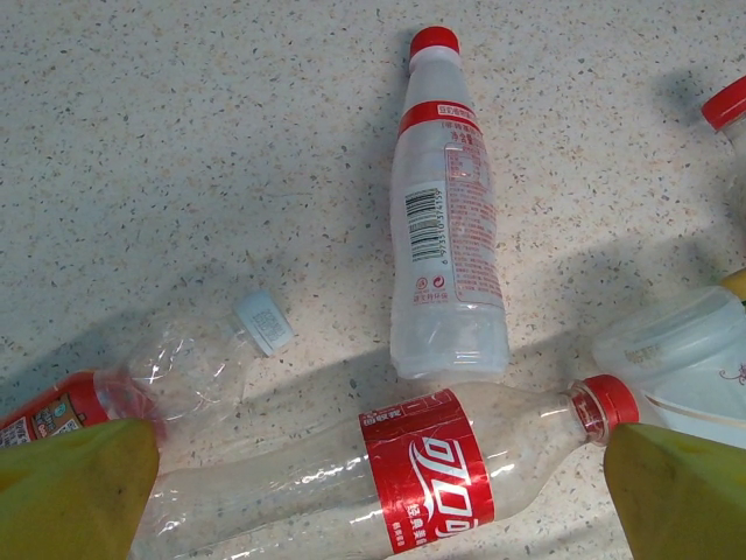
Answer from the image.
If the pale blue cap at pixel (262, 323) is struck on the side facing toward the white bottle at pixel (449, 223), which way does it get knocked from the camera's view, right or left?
left
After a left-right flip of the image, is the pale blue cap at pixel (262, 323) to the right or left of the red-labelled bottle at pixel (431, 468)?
right
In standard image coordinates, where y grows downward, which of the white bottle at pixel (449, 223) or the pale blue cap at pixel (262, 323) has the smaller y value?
the white bottle
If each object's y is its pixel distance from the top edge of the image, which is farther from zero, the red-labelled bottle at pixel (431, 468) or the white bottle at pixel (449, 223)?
the red-labelled bottle
